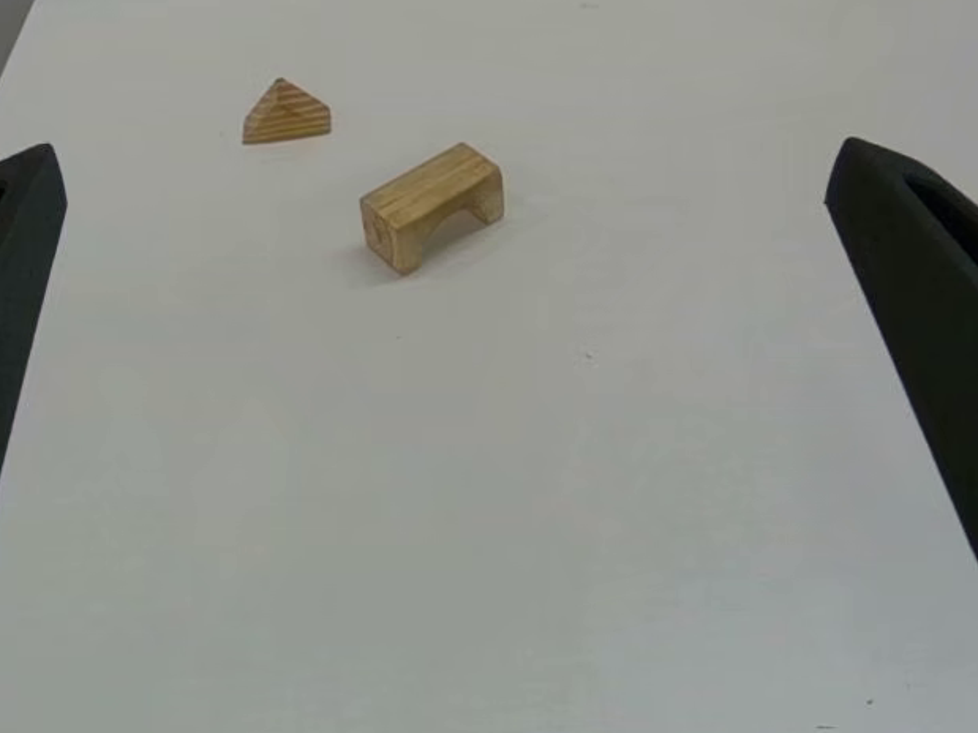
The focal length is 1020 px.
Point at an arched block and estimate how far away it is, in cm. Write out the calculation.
Position in the image: (430, 206)
Edges: (367, 246), (498, 167)
Span in pixels = sqrt((498 - 367)^2 + (246 - 167)^2) = 153 px
True span ≈ 6.9 cm
Distance from the camera = focal length * true span / span in pixels = 1020 * 6.9 / 153 = 46.0 cm
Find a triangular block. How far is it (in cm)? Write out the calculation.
Position in the image: (285, 111)
Edges: (249, 113), (326, 105)
Span in pixels = sqrt((326 - 249)^2 + (113 - 105)^2) = 77 px
True span ≈ 4.2 cm
Distance from the camera = focal length * true span / span in pixels = 1020 * 4.2 / 77 = 55.6 cm
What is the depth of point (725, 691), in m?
0.31
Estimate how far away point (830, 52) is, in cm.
54.8
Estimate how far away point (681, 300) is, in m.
0.43
